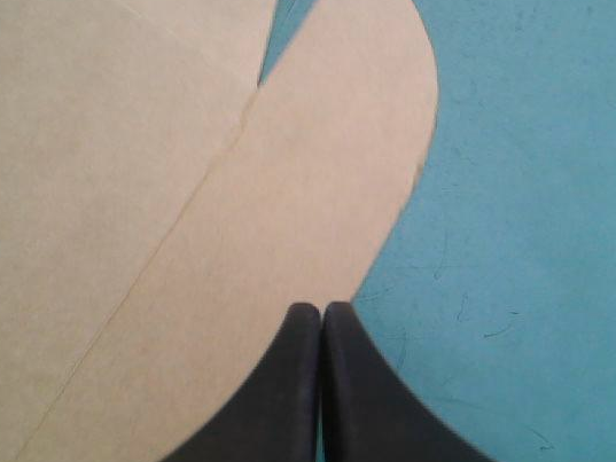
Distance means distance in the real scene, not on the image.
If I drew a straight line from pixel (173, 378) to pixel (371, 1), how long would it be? 9.1 inches.
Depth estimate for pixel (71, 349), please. 11.2 inches.
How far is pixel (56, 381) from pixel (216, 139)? 5.6 inches.
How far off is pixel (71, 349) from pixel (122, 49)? 6.3 inches.
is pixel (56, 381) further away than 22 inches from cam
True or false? False.
